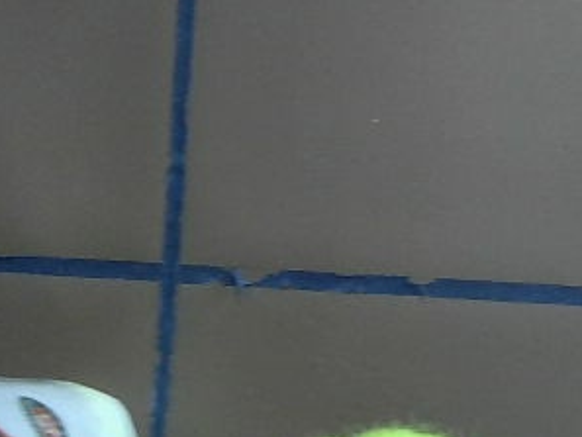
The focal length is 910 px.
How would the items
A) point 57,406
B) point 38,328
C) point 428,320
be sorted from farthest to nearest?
point 38,328 > point 428,320 > point 57,406

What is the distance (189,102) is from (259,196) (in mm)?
65

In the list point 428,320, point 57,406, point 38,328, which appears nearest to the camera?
point 57,406

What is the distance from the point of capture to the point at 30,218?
494mm

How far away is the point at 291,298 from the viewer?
0.465 metres

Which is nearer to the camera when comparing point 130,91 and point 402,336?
point 402,336

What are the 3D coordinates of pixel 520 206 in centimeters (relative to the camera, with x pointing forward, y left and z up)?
(45.3, -11.5, 0.6)

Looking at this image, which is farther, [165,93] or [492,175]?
[165,93]

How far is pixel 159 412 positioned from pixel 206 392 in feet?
0.087

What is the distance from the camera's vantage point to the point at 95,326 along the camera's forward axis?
0.480m

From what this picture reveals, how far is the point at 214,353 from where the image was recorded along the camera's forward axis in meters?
0.468

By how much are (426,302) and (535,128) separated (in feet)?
0.343

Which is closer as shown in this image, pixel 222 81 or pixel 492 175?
pixel 492 175

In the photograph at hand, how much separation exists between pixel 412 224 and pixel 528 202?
0.059 m

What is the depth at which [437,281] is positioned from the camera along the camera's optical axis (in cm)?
45.5

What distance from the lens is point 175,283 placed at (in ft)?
1.562

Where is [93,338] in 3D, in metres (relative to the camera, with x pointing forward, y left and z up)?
(0.479, 0.104, -0.063)

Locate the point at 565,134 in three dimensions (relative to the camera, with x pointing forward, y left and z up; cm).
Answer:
(45.4, -13.8, 4.3)

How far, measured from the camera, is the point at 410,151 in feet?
1.529

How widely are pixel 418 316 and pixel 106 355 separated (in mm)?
163

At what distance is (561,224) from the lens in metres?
0.449

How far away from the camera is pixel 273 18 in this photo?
0.487 m

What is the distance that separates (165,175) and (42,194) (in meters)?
0.070
